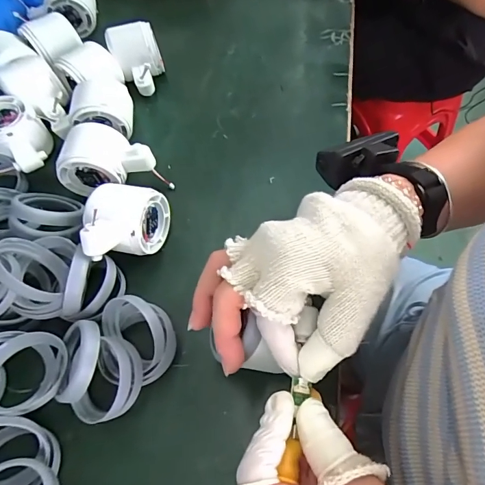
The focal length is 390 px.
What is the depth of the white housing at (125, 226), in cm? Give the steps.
Edges: (82, 222), (170, 222)
Physical size ≈ 7.6 cm
Size in pixels = 170 - 82 = 88 px
Distance = focal length * physical size / size in pixels = 390 * 7.6 / 88 = 33.7 cm
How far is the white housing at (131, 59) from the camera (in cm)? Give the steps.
Edges: (124, 24), (149, 96)
Physical size ≈ 9.0 cm
Size in pixels = sqrt((149 - 124)^2 + (96 - 24)^2) = 76 px
Distance = focal length * physical size / size in pixels = 390 * 9.0 / 76 = 46.2 cm
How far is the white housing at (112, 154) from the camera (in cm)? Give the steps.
Edges: (56, 160), (156, 161)
Physical size ≈ 9.7 cm
Size in pixels = sqrt((156 - 56)^2 + (161 - 160)^2) = 100 px
Distance = focal length * physical size / size in pixels = 390 * 9.7 / 100 = 37.8 cm
